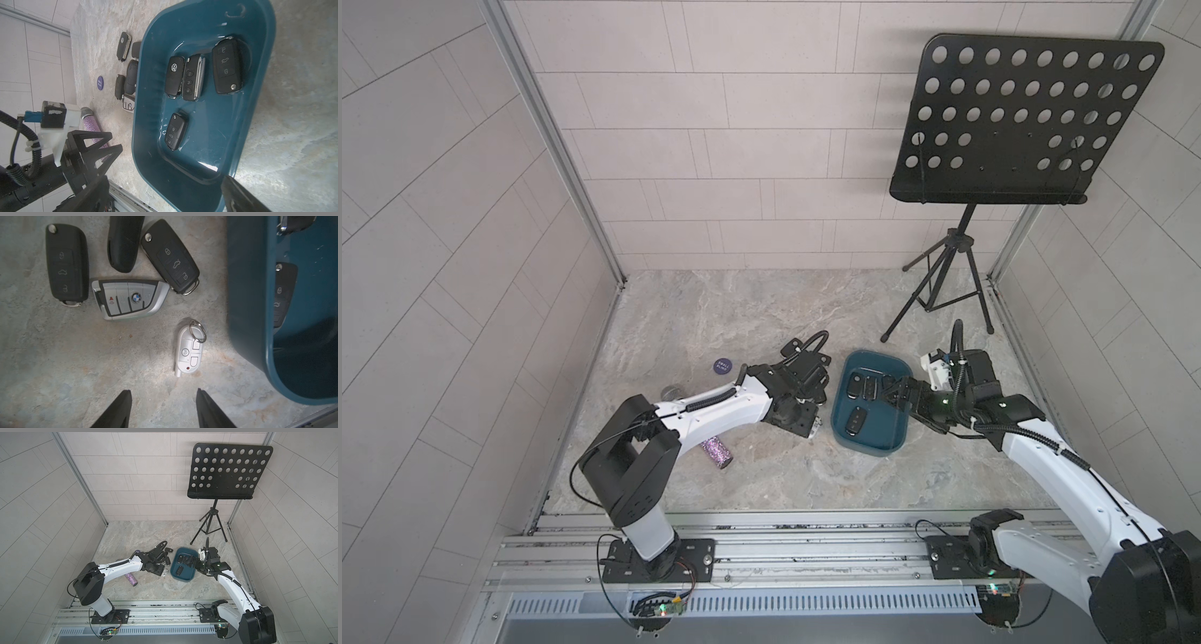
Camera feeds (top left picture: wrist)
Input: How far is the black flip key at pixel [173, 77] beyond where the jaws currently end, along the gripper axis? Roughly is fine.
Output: 6 in
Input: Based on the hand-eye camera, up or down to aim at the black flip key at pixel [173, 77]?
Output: Up
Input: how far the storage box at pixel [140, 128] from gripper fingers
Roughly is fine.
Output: 5 in
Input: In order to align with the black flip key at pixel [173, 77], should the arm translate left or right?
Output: Right
